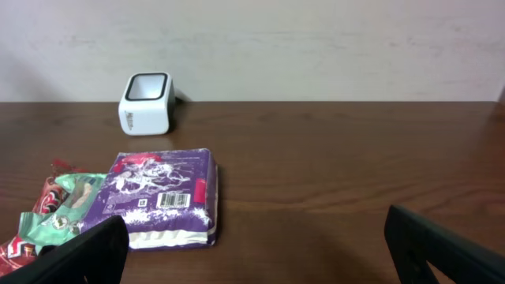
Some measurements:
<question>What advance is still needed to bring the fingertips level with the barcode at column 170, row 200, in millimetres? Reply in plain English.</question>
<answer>Counting only the direction the gripper points, the barcode at column 170, row 200 is ahead of the jaw tips by 134 millimeters.</answer>
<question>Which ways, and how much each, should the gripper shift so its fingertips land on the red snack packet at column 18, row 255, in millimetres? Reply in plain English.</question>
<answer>From the current fingertip position, the red snack packet at column 18, row 255 is reached by moving 216 millimeters left, 124 millimeters down and 98 millimeters forward.</answer>
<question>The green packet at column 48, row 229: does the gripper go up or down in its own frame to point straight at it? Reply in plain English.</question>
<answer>For pointing at the green packet at column 48, row 229, the required vertical shift in the gripper frame is down.</answer>
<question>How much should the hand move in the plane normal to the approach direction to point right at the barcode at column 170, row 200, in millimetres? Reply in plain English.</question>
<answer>To center the barcode at column 170, row 200 on the tool axis, the gripper moves 80 millimeters left and 88 millimeters down.</answer>
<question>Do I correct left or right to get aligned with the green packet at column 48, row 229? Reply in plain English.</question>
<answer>To line up with the green packet at column 48, row 229, the gripper must shift left.</answer>
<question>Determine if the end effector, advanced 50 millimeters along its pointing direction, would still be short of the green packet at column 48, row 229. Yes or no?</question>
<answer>yes</answer>
